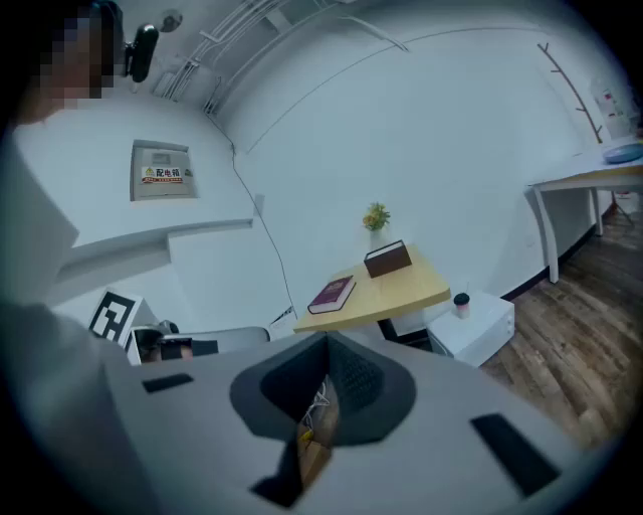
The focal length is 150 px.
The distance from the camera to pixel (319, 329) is 52 cm.
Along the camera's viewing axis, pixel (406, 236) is 87 cm out.
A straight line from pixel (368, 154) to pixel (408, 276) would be 78 cm long.
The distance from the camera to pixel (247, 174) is 118 cm.
